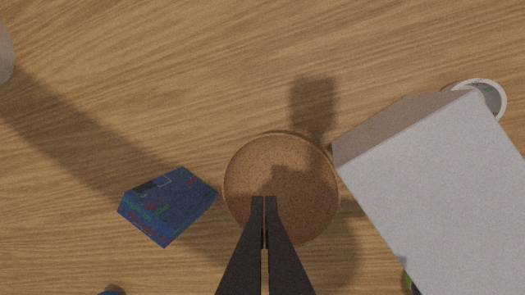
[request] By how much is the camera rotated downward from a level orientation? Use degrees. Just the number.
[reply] 71
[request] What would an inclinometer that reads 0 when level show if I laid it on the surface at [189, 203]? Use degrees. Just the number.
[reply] 90
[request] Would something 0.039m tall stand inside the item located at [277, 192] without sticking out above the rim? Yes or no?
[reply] No.
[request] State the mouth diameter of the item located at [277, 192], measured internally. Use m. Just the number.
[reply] 0.099
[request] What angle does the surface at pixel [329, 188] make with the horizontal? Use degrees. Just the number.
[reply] 45
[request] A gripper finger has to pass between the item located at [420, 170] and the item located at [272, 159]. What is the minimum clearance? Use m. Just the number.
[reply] 0.007
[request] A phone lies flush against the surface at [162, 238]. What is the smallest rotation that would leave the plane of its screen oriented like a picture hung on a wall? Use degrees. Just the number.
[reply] 89
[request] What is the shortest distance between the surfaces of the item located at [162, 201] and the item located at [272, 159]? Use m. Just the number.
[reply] 0.021
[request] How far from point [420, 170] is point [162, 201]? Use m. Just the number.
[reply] 0.182
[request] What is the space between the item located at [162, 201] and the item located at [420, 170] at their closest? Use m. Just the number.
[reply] 0.127
